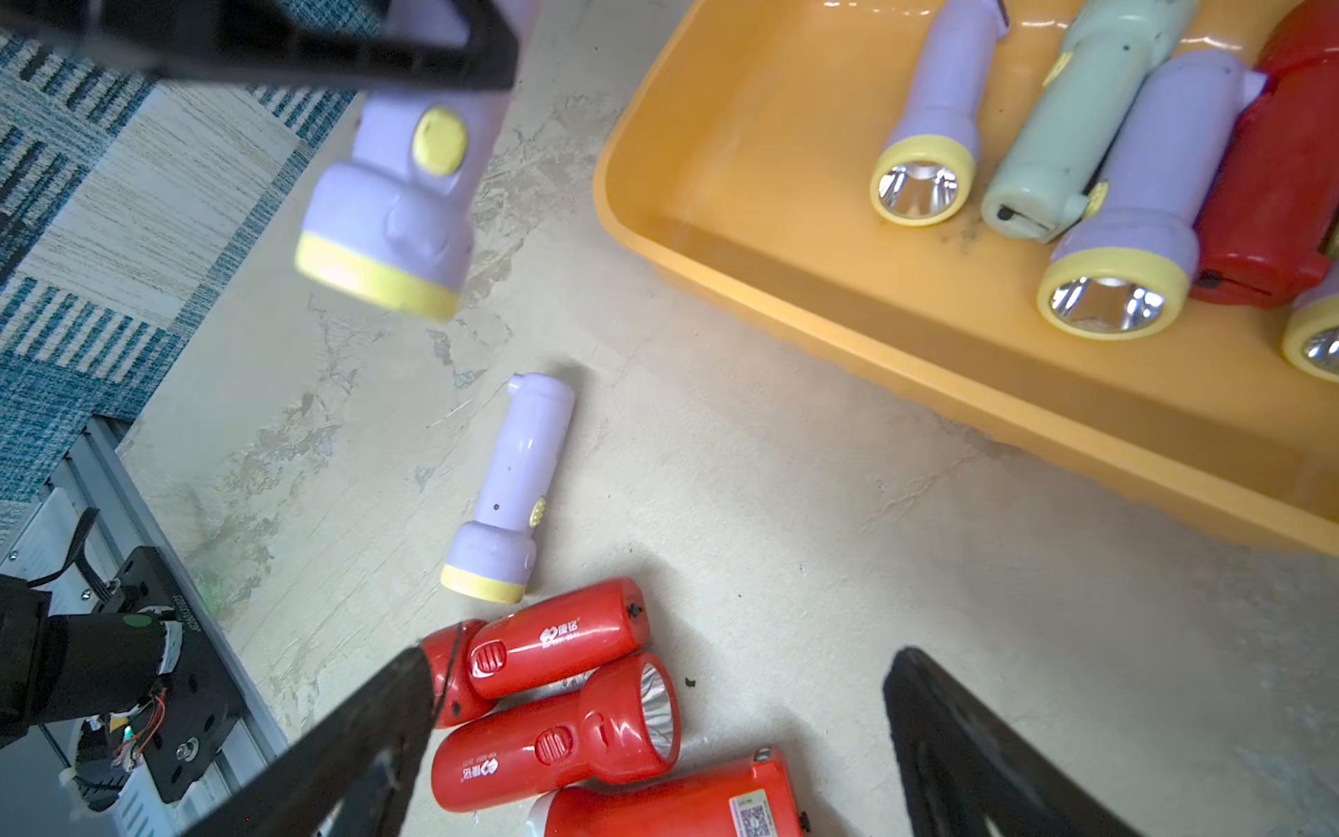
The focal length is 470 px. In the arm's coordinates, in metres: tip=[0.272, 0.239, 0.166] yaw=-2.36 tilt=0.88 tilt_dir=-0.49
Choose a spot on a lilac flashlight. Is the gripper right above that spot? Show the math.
Lilac flashlight: pixel (490, 559)
Going straight down, the gripper lands at: (766, 642)
Offset right in the image: about -0.136 m
Offset up in the image: about 0.035 m
Image right, in the arm's axes = (cos(yaw), sin(yaw)) = (cos(-2.36), sin(-2.36)) = (-0.710, -0.704)
Image up, in the arm's axes = (-sin(yaw), cos(yaw)) = (0.704, -0.710)
Move = offset right * image right + offset up * image up = -0.136 * (-0.710, -0.704) + 0.035 * (0.704, -0.710) = (0.121, 0.071) m
New position = tip + move = (0.272, 0.239) + (0.121, 0.071) = (0.393, 0.310) m
Length of the move = sqrt(0.121^2 + 0.071^2) = 0.140 m
Lined up (within 0.02 m)? 0.140 >= 0.02, so no
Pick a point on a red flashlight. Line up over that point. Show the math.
Red flashlight: pixel (499, 658)
Going straight down, the gripper lands at: (766, 642)
Offset right in the image: about -0.126 m
Offset up in the image: about -0.009 m
Image right, in the arm's axes = (cos(yaw), sin(yaw)) = (cos(-2.36), sin(-2.36)) = (-0.710, -0.704)
Image up, in the arm's axes = (-sin(yaw), cos(yaw)) = (0.704, -0.710)
Move = offset right * image right + offset up * image up = -0.126 * (-0.710, -0.704) + (-0.009) * (0.704, -0.710) = (0.083, 0.095) m
New position = tip + move = (0.272, 0.239) + (0.083, 0.095) = (0.355, 0.334) m
Length of the move = sqrt(0.083^2 + 0.095^2) = 0.126 m
Lined up already (within 0.02 m)? 0.126 >= 0.02, so no
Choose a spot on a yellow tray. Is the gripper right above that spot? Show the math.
Yellow tray: pixel (732, 176)
Going straight down, the gripper lands at: (766, 642)
Offset right in the image: about -0.003 m
Offset up in the image: about 0.265 m
Image right, in the arm's axes = (cos(yaw), sin(yaw)) = (cos(-2.36), sin(-2.36)) = (-0.710, -0.704)
Image up, in the arm's axes = (-sin(yaw), cos(yaw)) = (0.704, -0.710)
Move = offset right * image right + offset up * image up = -0.003 * (-0.710, -0.704) + 0.265 * (0.704, -0.710) = (0.189, -0.186) m
New position = tip + move = (0.272, 0.239) + (0.189, -0.186) = (0.461, 0.053) m
Length of the move = sqrt(0.189^2 + (-0.186)^2) = 0.265 m
Lined up (within 0.02 m)? 0.265 >= 0.02, so no
